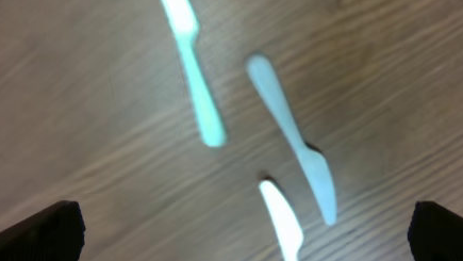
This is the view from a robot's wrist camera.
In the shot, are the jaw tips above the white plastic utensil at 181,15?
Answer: no
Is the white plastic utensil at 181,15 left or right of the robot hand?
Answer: left
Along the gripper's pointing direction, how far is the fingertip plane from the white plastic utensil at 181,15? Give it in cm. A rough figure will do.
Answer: 23 centimetres
